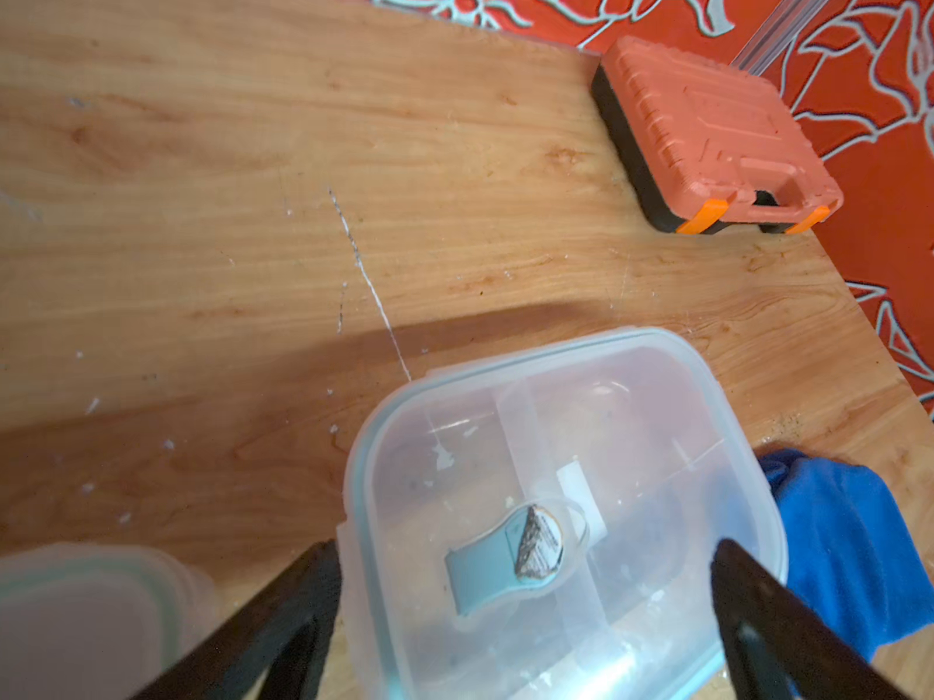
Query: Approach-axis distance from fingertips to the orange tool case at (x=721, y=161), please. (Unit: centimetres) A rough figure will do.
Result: Still 33 centimetres.
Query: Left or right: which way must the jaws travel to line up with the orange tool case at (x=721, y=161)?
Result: Right, that's it.
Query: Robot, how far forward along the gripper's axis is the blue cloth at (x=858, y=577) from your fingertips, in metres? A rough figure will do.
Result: That'd be 0.10 metres.
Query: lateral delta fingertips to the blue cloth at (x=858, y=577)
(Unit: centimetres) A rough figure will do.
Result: Approximately 22 centimetres right.
